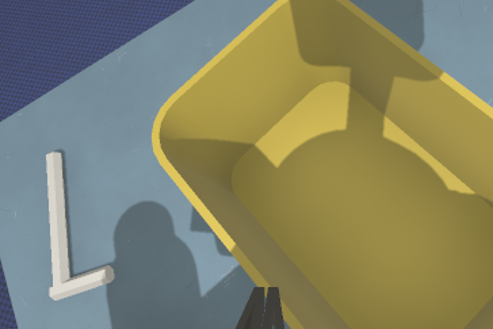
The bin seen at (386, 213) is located 10 centimeters from the end effector's fingertips.
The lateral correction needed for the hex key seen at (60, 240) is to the left.
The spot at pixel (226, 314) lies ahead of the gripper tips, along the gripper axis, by 8 centimeters.
